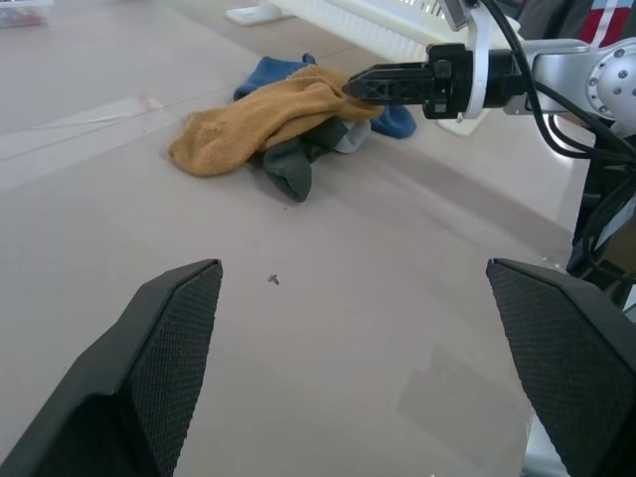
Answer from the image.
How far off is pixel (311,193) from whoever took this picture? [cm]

33.6 cm.

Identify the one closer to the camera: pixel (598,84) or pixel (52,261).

Pixel (52,261).

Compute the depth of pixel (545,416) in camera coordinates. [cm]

7.9 cm.

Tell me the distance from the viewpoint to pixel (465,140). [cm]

48.9 cm.

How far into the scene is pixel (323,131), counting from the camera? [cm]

37.1 cm.

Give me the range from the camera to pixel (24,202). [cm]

25.9 cm.

